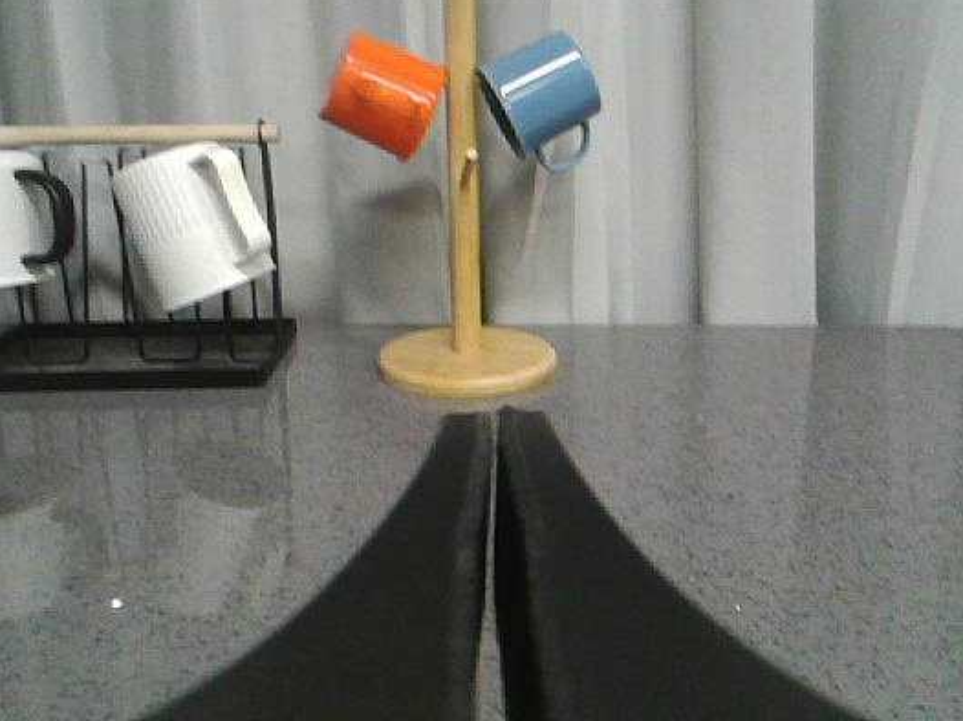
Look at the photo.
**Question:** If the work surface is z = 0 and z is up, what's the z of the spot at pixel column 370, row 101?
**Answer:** 19.7 centimeters

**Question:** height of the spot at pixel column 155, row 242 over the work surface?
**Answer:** 10.5 centimeters

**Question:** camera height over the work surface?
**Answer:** 21.6 centimeters

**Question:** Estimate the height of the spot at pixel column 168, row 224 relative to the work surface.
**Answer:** 11.9 centimeters

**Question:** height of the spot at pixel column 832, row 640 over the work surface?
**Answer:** 0.0 centimeters

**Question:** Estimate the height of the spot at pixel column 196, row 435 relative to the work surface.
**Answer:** 0.0 centimeters

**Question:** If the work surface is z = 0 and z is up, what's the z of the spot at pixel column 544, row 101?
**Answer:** 19.6 centimeters

